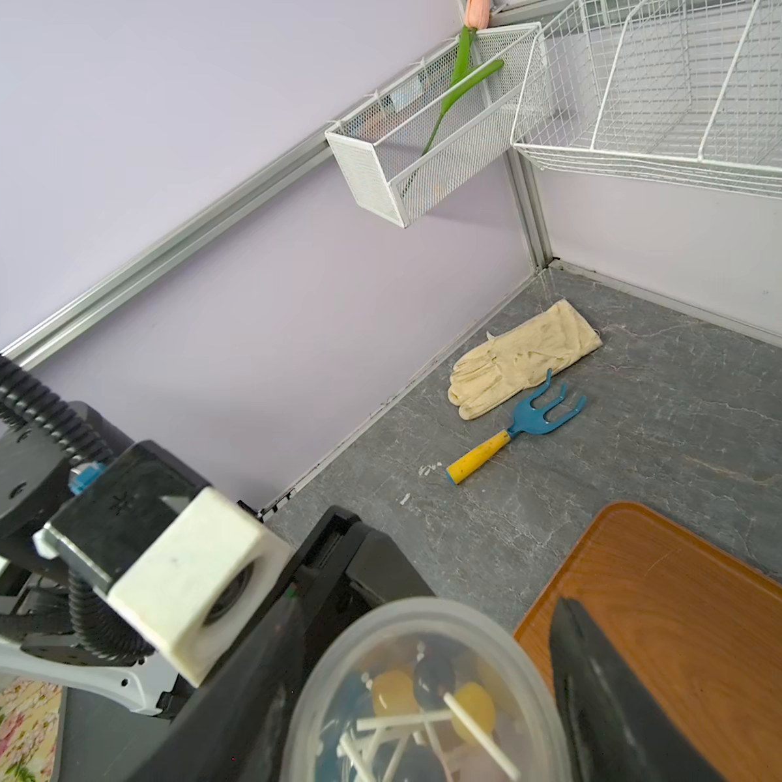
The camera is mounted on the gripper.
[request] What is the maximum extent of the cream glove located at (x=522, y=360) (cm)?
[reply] 24.7 centimetres
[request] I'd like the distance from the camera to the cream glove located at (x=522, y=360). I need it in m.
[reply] 0.705 metres
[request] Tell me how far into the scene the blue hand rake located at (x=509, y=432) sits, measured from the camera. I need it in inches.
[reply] 24.8 inches
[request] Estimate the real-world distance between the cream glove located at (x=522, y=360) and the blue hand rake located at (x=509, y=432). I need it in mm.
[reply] 131 millimetres
